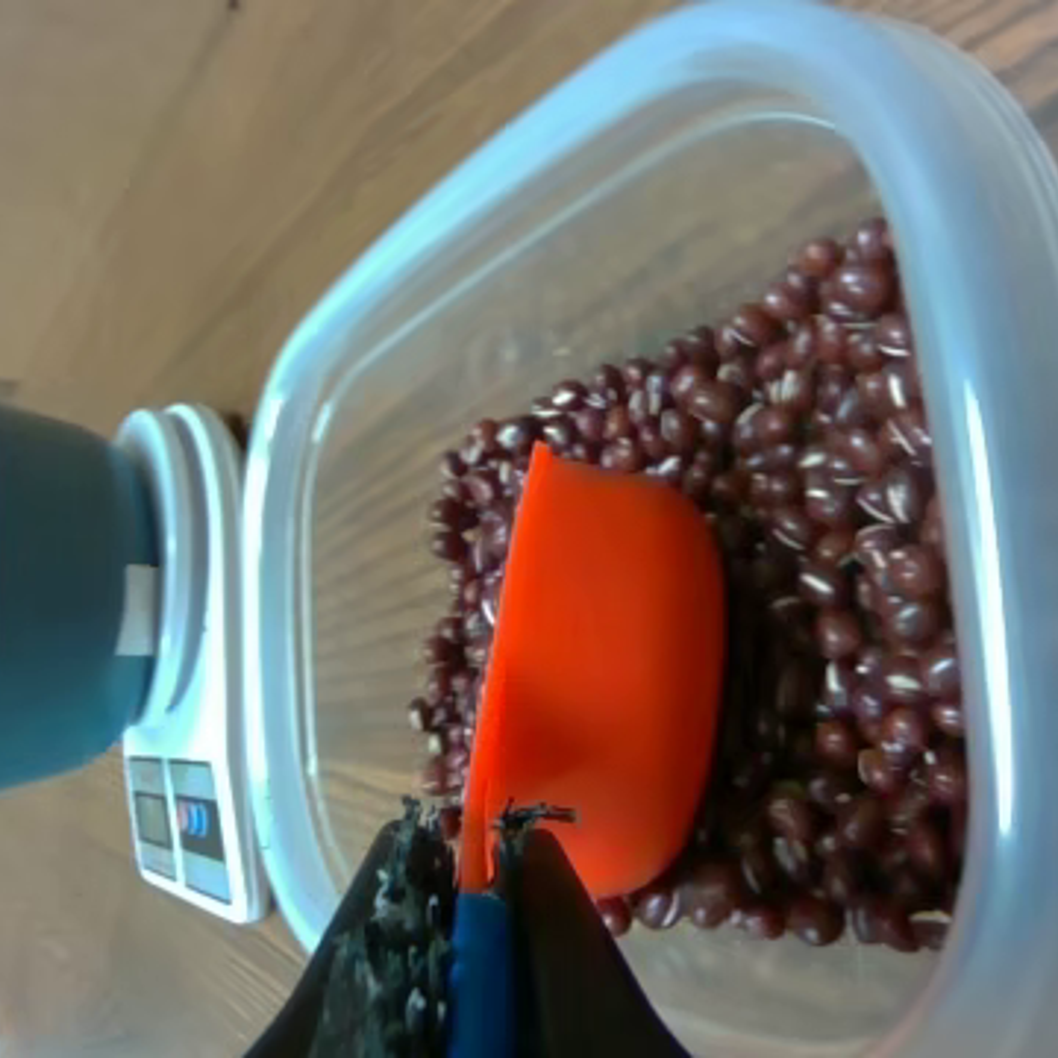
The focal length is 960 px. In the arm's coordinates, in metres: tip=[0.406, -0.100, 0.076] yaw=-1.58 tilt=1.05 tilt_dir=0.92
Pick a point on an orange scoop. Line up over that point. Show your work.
Orange scoop: pixel (601, 700)
Where the gripper would land: (811, 821)
Offset right in the picture ≈ -0.009 m
Offset up in the picture ≈ 0.016 m
Picture right, in the arm's axes = (cos(yaw), sin(yaw)) = (cos(-1.58), sin(-1.58)) = (-0.009, -1.000)
Picture up, in the arm's axes = (-sin(yaw), cos(yaw)) = (1.000, -0.009)
Move = offset right × picture right + offset up × picture up = -0.009 × (-0.009, -1.000) + 0.016 × (1.000, -0.009) = (0.016, 0.009) m
Target = tip + move = (0.406, -0.100) + (0.016, 0.009) = (0.422, -0.091) m
Distance to move = √(0.016² + 0.009²) = 0.018 m
Lined up before the move (within 0.02 m)? 0.018 < 0.02, so yes
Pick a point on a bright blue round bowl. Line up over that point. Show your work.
Bright blue round bowl: pixel (51, 533)
Where the gripper would land: (811, 821)
Offset right in the picture ≈ -0.295 m
Offset up in the picture ≈ 0.060 m
Picture right, in the arm's axes = (cos(yaw), sin(yaw)) = (cos(-1.58), sin(-1.58)) = (-0.009, -1.000)
Picture up, in the arm's axes = (-sin(yaw), cos(yaw)) = (1.000, -0.009)
Move = offset right × picture right + offset up × picture up = -0.295 × (-0.009, -1.000) + 0.060 × (1.000, -0.009) = (0.063, 0.294) m
Target = tip + move = (0.406, -0.100) + (0.063, 0.294) = (0.469, 0.194) m
Distance to move = √(0.063² + 0.294²) = 0.301 m
Lined up before the move (within 0.02 m)? 0.301 ≥ 0.02, so no
